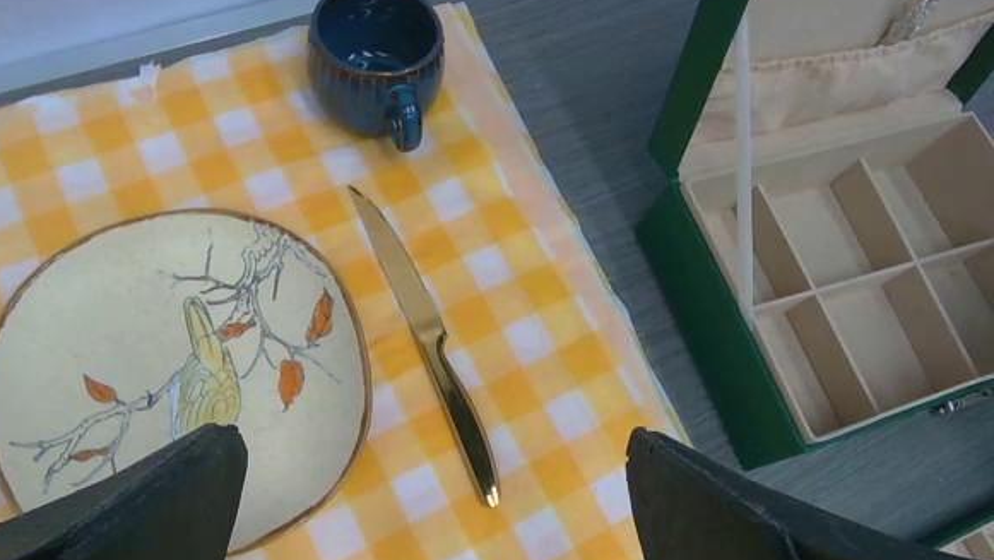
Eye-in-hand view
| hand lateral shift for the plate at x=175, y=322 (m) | 0.147 left |
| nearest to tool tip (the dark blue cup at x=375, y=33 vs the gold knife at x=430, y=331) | gold knife |
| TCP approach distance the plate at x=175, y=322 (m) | 0.176 |
